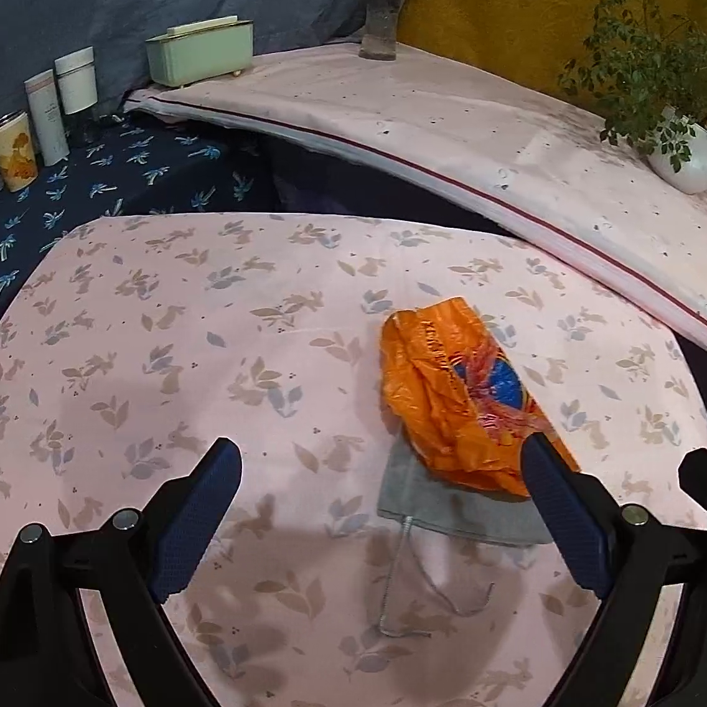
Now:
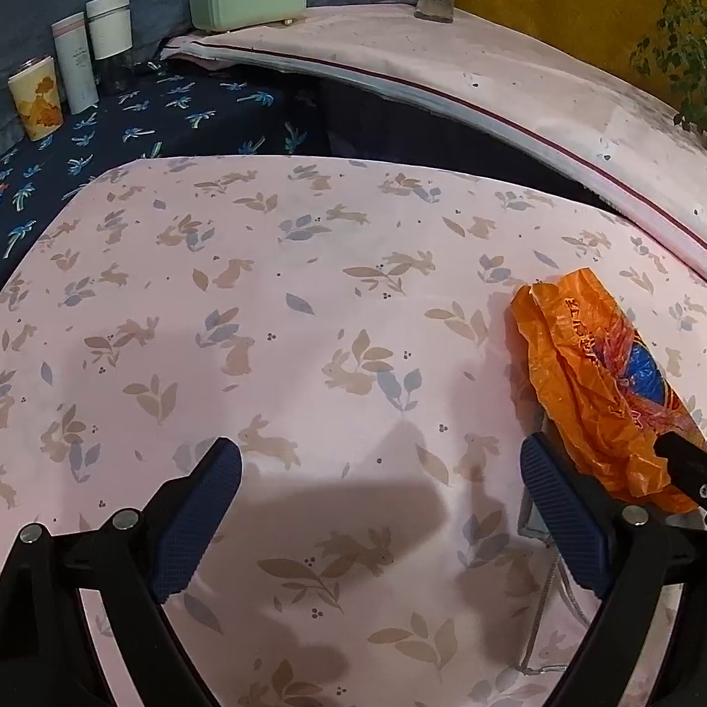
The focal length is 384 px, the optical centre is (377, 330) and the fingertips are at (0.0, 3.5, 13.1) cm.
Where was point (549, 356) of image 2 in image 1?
[405, 369]
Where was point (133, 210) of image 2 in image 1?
[97, 265]
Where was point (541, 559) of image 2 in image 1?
[398, 537]
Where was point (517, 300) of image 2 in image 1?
[385, 325]
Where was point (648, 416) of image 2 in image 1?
[505, 419]
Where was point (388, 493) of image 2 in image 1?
[270, 478]
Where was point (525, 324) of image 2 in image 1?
[386, 344]
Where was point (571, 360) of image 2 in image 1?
[425, 371]
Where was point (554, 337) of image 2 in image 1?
[410, 353]
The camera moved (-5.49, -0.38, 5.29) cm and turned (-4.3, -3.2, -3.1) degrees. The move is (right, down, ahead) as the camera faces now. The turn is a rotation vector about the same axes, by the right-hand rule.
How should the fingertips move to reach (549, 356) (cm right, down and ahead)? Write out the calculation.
Same point in image 1: (405, 369)
Lens distortion: too large to triangulate
Depth ≈ 16.7 cm
Right of the camera ≈ 8.0 cm
Down from the camera ≈ 1.2 cm
Offset = (right, down, depth) - fingertips = (8.0, 1.2, 16.7) - (0.0, 3.5, 13.1) = (8.0, -2.3, 3.6) cm
Would the fingertips close on that exact spot? no
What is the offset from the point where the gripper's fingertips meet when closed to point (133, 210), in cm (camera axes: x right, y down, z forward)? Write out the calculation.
Same point in image 1: (97, 265)
Lens distortion: too large to triangulate
Depth ≈ 24.7 cm
Right of the camera ≈ -19.2 cm
Down from the camera ≈ -9.4 cm
Offset = (right, down, depth) - fingertips = (-19.2, -9.4, 24.7) - (0.0, 3.5, 13.1) = (-19.2, -12.9, 11.6) cm
Would the fingertips close on that exact spot? no
